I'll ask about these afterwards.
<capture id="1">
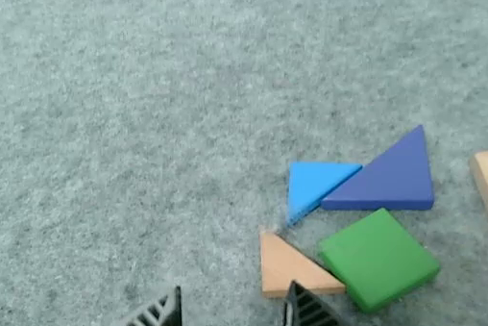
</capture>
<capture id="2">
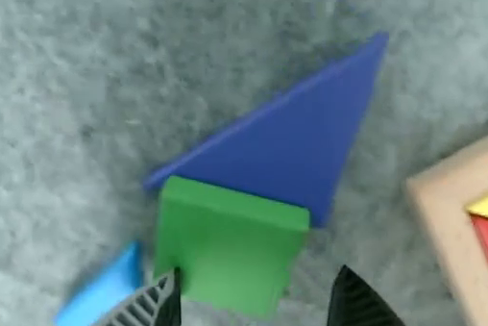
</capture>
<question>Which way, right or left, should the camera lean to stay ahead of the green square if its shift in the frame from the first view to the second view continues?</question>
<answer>Left.</answer>
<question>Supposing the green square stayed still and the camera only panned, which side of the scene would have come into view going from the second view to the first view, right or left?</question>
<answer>Left.</answer>
